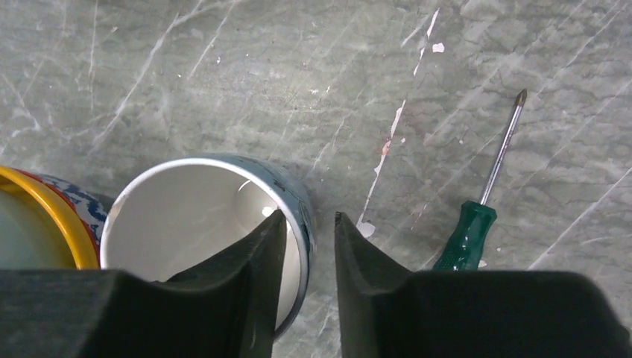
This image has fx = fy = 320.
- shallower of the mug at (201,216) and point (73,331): Point (73,331)
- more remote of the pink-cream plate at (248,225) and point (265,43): No pink-cream plate visible
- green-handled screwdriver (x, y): (466,239)
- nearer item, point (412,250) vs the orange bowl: The orange bowl
